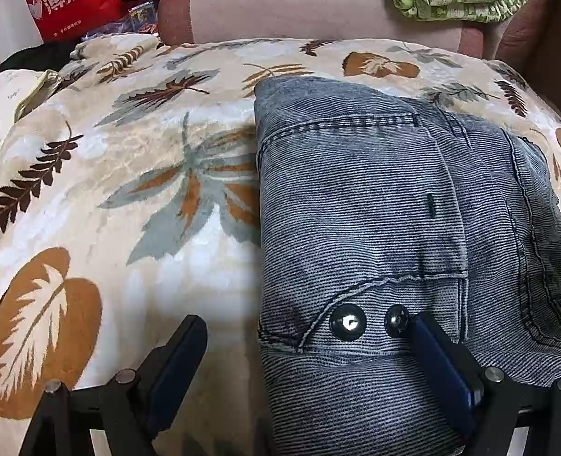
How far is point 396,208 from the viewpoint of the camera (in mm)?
109

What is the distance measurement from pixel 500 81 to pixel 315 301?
60.7 centimetres

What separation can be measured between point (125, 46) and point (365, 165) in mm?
609

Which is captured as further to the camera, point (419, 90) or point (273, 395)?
point (419, 90)

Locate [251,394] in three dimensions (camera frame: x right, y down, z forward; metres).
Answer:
(-0.014, 0.073, 0.109)

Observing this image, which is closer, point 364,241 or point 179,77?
point 364,241

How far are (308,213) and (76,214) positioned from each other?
184 millimetres

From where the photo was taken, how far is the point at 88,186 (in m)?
0.199

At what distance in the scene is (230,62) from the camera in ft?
1.165

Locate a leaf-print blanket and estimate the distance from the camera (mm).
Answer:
(89, 200), 188 mm

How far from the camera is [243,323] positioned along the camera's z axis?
0.131 m

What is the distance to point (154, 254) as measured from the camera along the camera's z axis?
6.14 inches

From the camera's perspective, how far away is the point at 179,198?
0.184m

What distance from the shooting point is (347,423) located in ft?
0.230

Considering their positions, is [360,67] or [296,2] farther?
[296,2]

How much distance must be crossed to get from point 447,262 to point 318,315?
57 millimetres

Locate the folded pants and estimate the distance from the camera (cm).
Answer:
(398, 256), 10.2 cm

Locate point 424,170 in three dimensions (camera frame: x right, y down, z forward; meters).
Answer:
(0.064, -0.027, 0.113)

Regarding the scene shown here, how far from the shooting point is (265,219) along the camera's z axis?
0.123m
